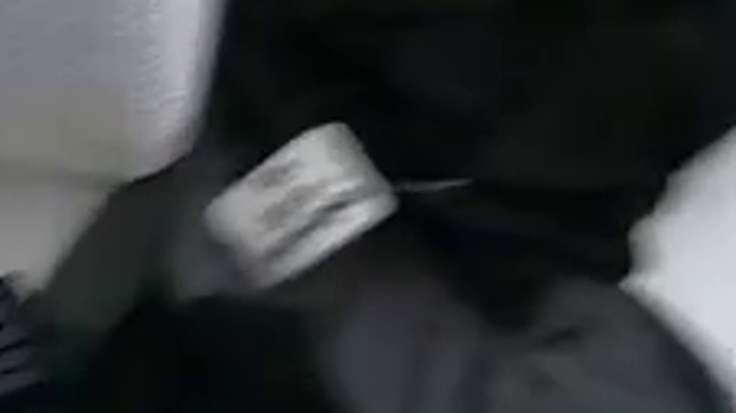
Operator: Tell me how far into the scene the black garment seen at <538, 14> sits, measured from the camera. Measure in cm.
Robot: Looks like 38.8 cm.
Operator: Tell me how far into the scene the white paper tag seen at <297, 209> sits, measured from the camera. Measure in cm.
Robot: Looks like 35.5 cm.
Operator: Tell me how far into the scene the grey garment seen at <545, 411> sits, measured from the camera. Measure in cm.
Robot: Looks like 35.6 cm.
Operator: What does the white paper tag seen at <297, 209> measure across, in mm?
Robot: 38 mm wide.
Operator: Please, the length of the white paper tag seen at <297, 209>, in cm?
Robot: Estimated 5.7 cm.
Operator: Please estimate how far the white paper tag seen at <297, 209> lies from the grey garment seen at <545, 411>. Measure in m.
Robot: Somewhere around 0.107 m.
